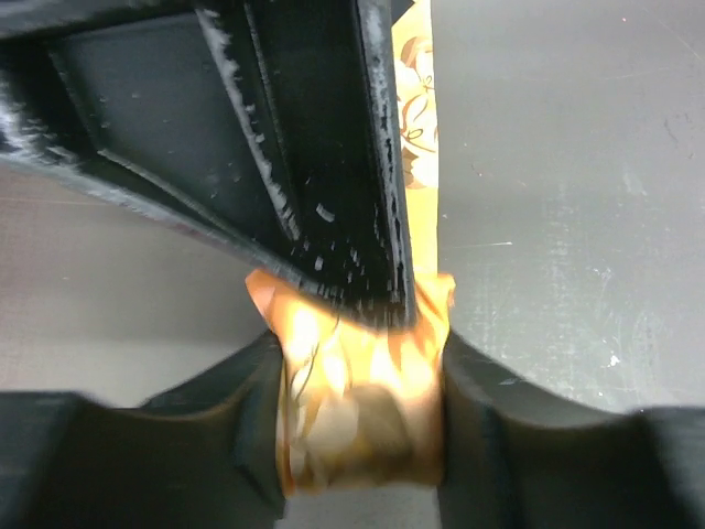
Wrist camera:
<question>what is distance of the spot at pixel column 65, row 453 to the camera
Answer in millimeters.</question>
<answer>35 millimeters.</answer>
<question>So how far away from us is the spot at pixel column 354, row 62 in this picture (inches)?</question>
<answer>2.7 inches.</answer>
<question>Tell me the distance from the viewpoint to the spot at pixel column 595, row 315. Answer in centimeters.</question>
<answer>14.7 centimeters.</answer>
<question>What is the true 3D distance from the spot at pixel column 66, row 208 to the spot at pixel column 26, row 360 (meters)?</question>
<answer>0.061 meters.</answer>
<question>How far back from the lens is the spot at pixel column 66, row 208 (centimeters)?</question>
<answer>17.2 centimeters.</answer>
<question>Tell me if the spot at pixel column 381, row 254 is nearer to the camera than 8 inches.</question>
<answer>Yes.</answer>
